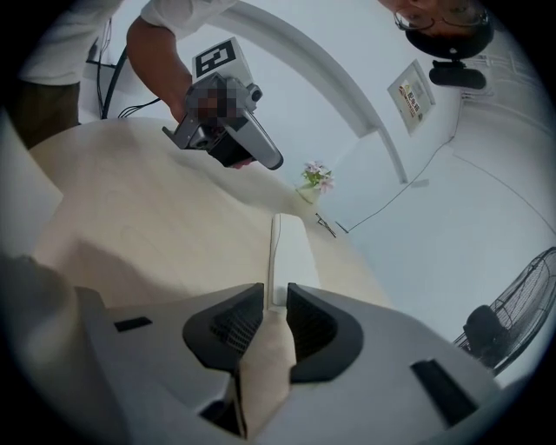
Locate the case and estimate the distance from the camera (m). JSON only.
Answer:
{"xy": [286, 247], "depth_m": 0.178}

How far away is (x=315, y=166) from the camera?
53.5 cm

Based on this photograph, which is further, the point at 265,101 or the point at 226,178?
the point at 265,101

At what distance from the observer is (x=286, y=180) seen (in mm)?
670

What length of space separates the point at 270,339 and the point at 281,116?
102.6cm

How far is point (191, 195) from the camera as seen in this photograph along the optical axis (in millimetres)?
153

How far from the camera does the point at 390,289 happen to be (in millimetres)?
860

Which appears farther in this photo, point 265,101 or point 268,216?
point 265,101

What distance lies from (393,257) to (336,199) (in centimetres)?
76.7

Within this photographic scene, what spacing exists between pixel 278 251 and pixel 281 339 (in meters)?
0.099

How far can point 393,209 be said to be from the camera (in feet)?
3.555

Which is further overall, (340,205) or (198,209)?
(340,205)

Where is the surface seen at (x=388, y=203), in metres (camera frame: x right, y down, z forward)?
(1.149, -0.172, 1.132)

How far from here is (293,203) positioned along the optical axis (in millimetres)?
424

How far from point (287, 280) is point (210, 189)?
6.79 inches

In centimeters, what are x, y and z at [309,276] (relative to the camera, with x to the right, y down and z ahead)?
(3.8, 6.9, 15.1)

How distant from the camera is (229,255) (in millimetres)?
132

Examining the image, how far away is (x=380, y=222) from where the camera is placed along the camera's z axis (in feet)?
3.786
